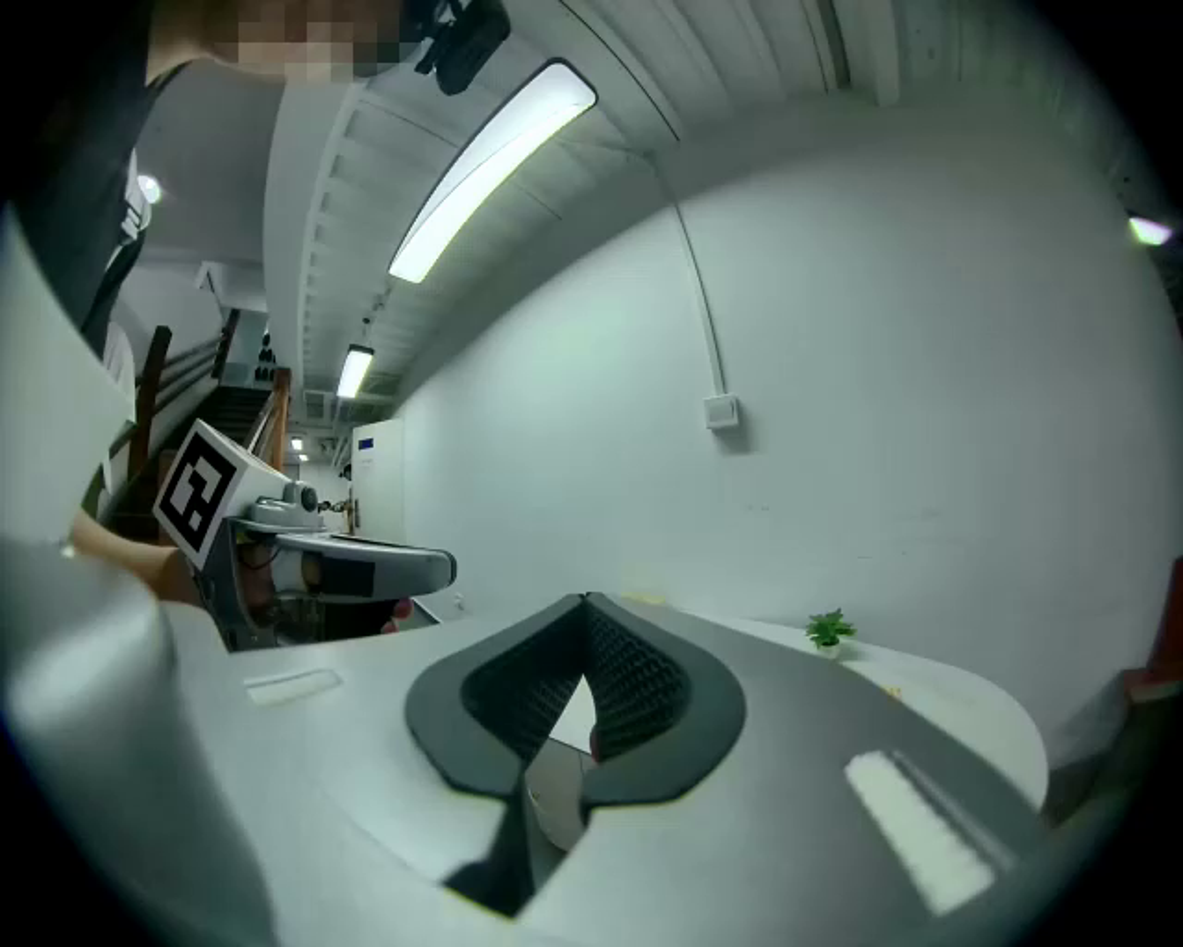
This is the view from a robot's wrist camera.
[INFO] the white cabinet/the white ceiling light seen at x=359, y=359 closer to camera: the white ceiling light
